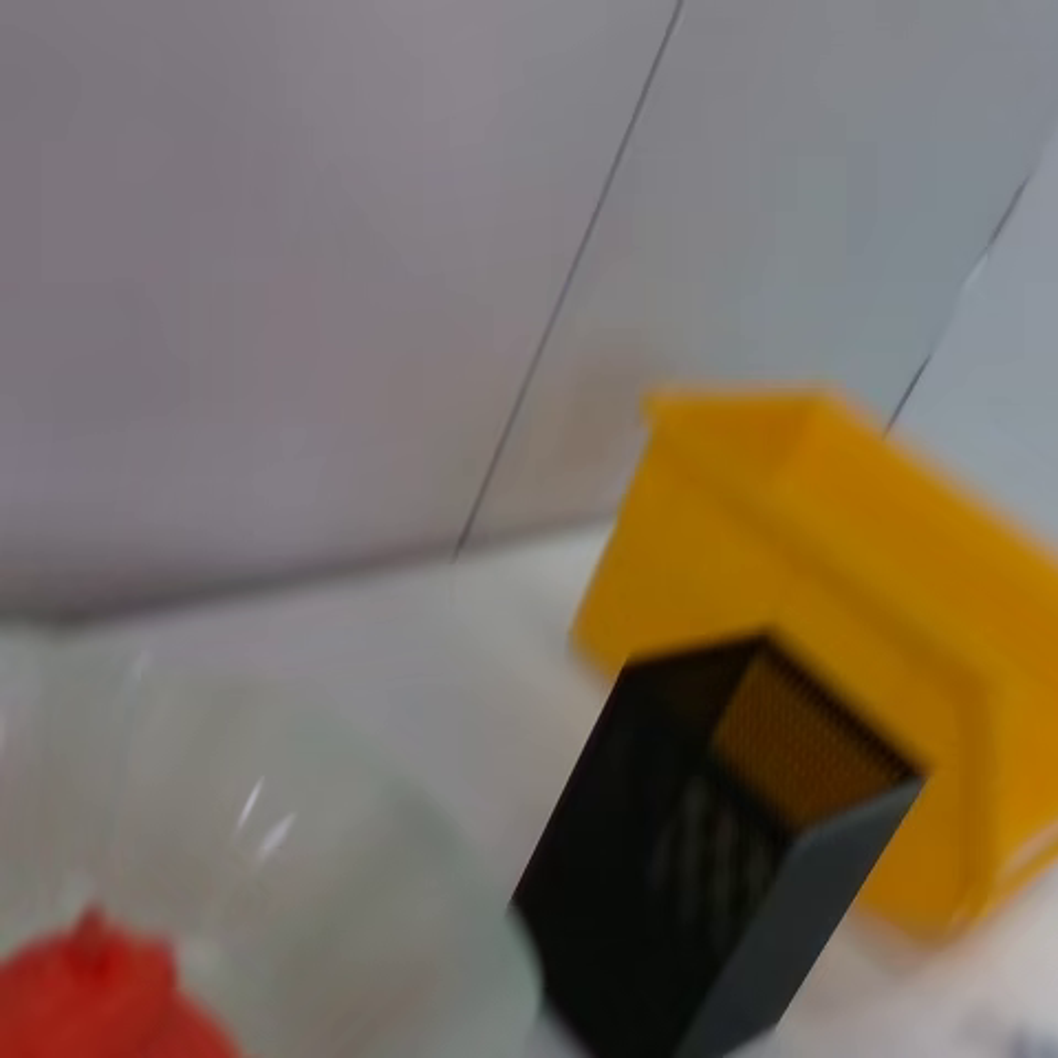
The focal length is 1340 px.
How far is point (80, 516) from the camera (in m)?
0.44
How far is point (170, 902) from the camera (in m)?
0.36
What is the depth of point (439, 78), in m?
0.44
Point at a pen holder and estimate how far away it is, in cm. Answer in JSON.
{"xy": [708, 871], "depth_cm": 35.8}
